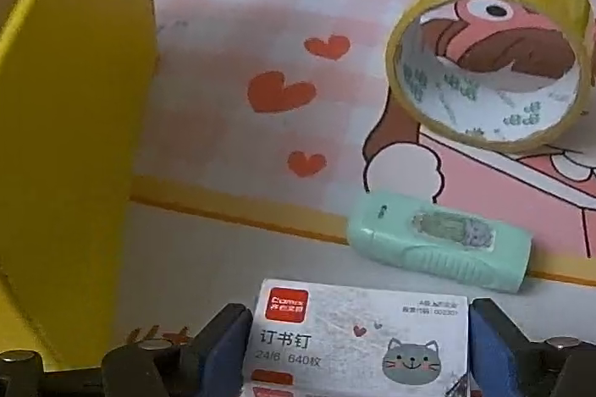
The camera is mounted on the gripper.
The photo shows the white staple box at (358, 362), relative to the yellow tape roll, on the left.
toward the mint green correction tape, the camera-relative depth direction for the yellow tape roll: closer
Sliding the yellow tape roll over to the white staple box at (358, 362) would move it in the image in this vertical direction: down.
